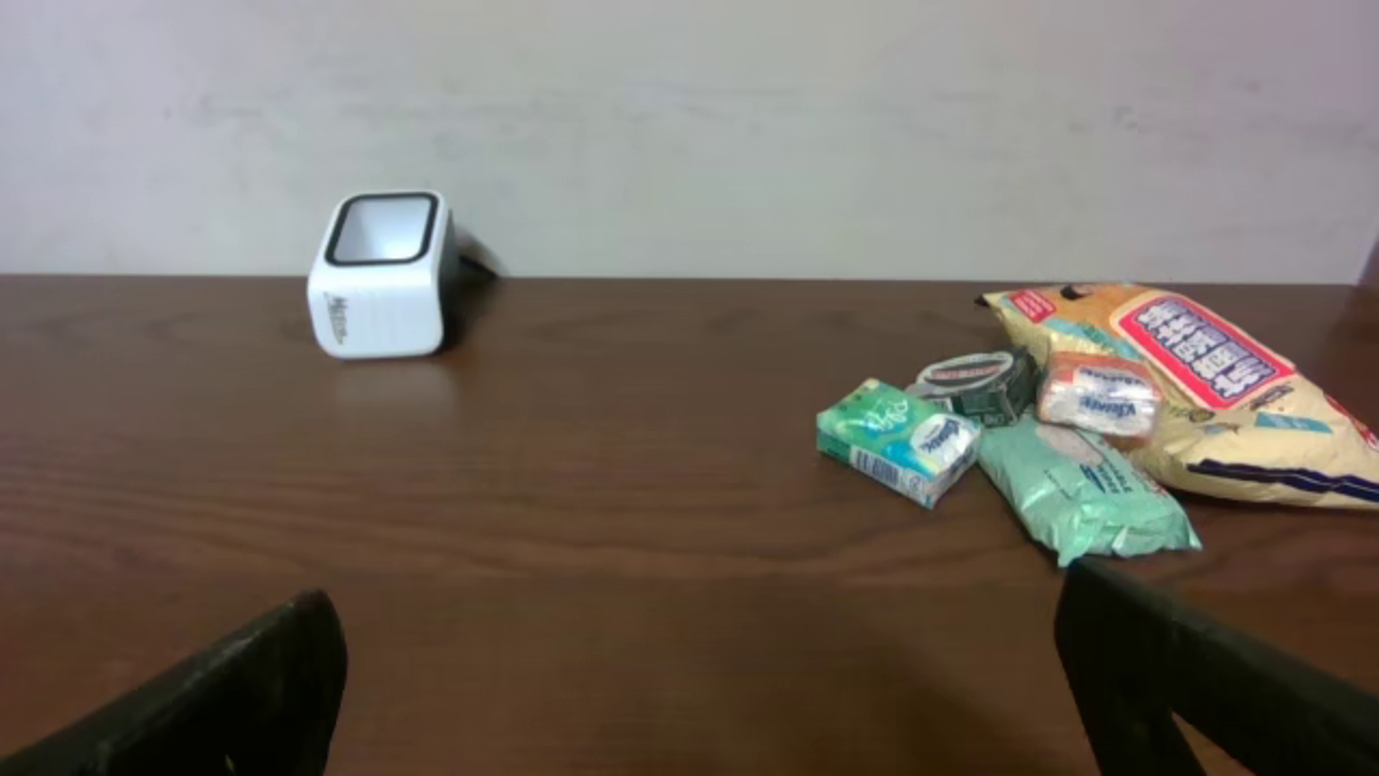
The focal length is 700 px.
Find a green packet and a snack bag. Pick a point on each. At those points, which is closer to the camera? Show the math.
Green packet: at (908, 442), depth ≈ 36.5 cm
Snack bag: at (1257, 440), depth ≈ 32.6 cm
Depths: 32.6 < 36.5
Answer: snack bag
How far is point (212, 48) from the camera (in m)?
0.515
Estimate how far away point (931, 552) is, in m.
0.333
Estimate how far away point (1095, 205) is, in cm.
56.1
